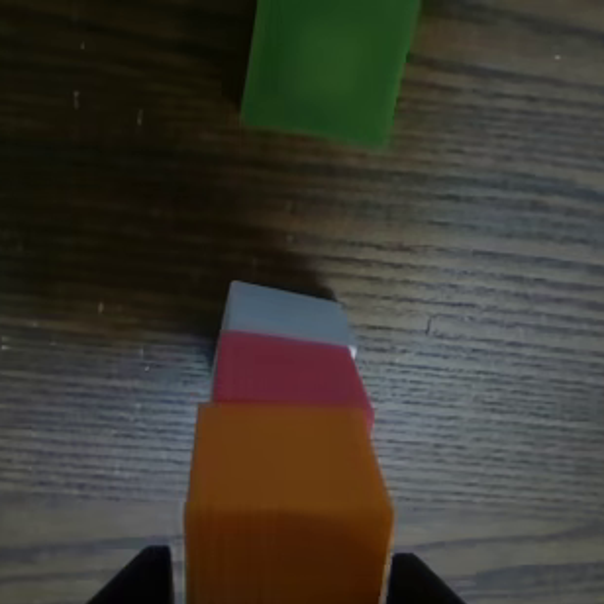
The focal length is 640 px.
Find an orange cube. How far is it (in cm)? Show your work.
Pixel: (287, 510)
Edges: (187, 529), (391, 529)
Apparent span = 391 - 187 = 204 px
Real span ≈ 2.6 cm
Depth = focal length · real span / apparent span = 640 · 2.6 / 204 = 8.2 cm
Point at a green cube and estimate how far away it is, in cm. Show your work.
Pixel: (330, 50)
Edges: (252, 51), (402, 75)
Apparent span = √((402 - 252)² + (75 - 51)²) = 152 px
Real span ≈ 2.5 cm
Depth = focal length · real span / apparent span = 640 · 2.5 / 152 = 10.5 cm
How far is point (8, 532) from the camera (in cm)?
16.9
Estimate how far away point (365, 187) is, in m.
0.138
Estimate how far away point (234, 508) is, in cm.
7.9
